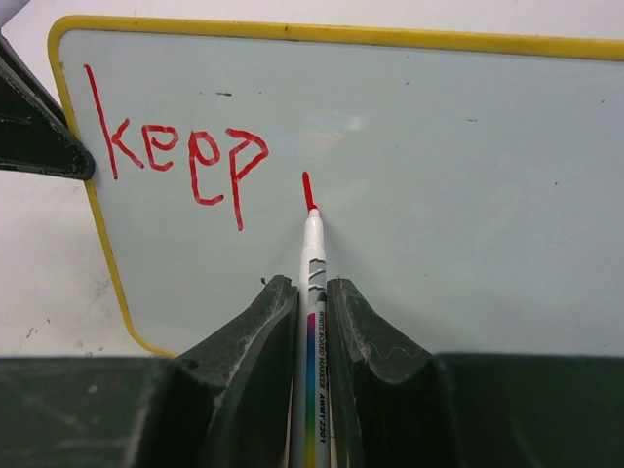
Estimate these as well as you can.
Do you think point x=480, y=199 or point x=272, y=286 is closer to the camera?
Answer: point x=272, y=286
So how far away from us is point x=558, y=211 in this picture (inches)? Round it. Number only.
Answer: 6
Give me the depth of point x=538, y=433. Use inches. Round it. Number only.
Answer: 1
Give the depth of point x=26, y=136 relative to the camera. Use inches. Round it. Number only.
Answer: 8
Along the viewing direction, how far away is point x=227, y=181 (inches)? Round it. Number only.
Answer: 8
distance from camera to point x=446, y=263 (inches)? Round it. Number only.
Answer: 7
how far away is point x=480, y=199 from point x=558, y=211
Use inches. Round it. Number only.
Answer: 1
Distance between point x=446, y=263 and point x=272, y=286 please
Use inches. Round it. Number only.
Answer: 4
